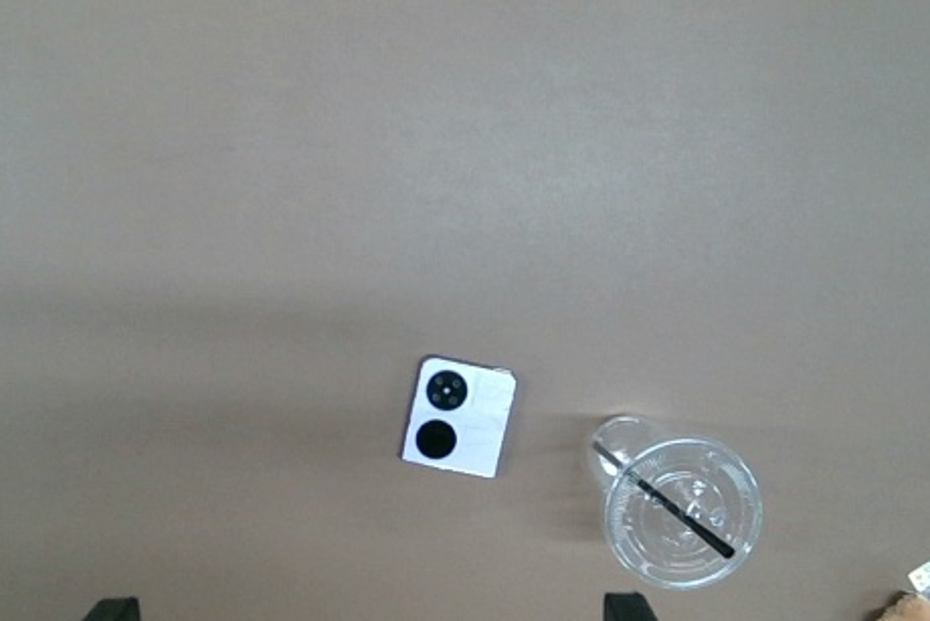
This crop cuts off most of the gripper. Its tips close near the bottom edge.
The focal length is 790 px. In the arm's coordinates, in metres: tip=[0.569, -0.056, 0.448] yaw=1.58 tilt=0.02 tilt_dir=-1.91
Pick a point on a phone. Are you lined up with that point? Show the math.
Phone: at (463, 399)
Spot straight below the gripper: (416, 336)
Offset right in the image ≈ 0.037 m
Offset up in the image ≈ -0.048 m
Image right, in the arm's axes = (cos(yaw), sin(yaw)) = (cos(1.58), sin(1.58)) = (-0.009, 1.000)
Image up, in the arm's axes = (-sin(yaw), cos(yaw)) = (-1.000, -0.009)
Move = offset right × image right + offset up × image up = 0.037 × (-0.009, 1.000) + (-0.048) × (-1.000, -0.009) = (0.048, 0.037) m
New position = tip + move = (0.569, -0.056) + (0.048, 0.037) = (0.617, -0.019) m
Distance to move = √(0.048² + 0.037²) = 0.061 m
Lined up (within 0.02 m)? 0.061 ≥ 0.02, so no
